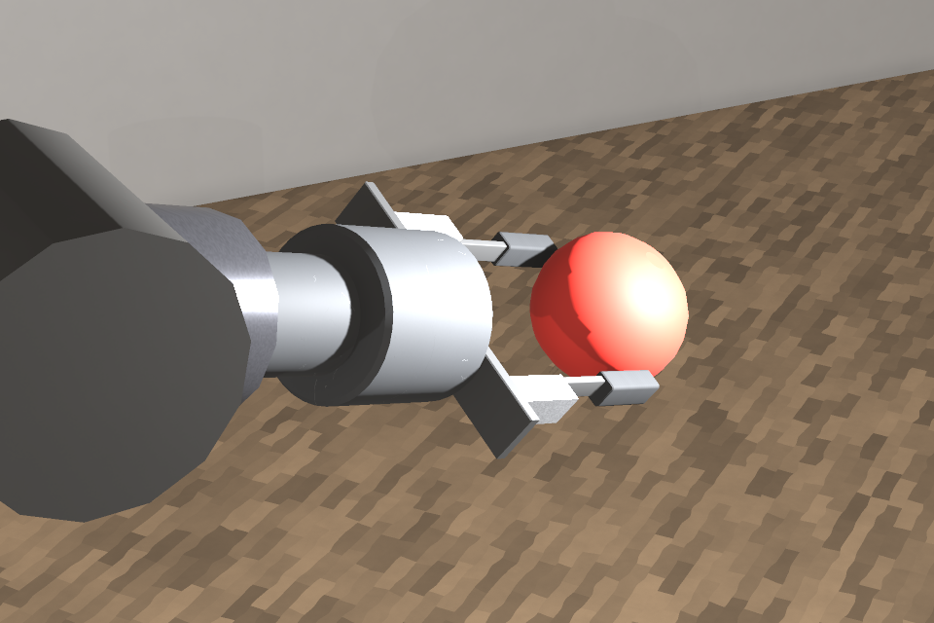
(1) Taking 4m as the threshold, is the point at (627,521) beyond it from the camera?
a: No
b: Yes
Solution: a
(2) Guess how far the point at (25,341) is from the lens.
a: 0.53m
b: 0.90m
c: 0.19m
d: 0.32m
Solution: a
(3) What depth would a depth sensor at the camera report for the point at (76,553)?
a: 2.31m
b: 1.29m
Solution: a
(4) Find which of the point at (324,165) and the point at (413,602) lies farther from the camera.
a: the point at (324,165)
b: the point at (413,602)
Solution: a
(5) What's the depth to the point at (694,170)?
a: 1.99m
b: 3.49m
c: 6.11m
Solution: b
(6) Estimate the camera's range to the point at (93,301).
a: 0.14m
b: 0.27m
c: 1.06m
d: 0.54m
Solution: d
